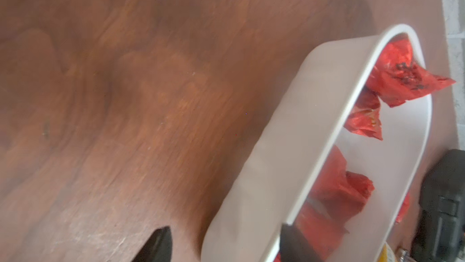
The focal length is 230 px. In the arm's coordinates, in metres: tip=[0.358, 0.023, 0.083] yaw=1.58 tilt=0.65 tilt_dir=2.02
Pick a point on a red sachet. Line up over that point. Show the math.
Red sachet: pixel (399, 81)
Spot straight below the gripper: (171, 164)
Error right in the image ≈ 0.203 m
Error up in the image ≈ 0.042 m
Image right, in the arm's axes = (cos(yaw), sin(yaw)) = (cos(1.58), sin(1.58)) = (-0.009, 1.000)
Image up, in the arm's axes = (-sin(yaw), cos(yaw)) = (-1.000, -0.009)
Move = error right * image right + error up * image up = 0.203 * (-0.009, 1.000) + 0.042 * (-1.000, -0.009) = (-0.044, 0.203) m
Target = tip + move = (0.358, 0.023) + (-0.044, 0.203) = (0.314, 0.226) m
Length of the move = sqrt((-0.044)^2 + 0.203^2) = 0.208 m
Already lined up (within 0.02 m)? 0.208 >= 0.02, so no
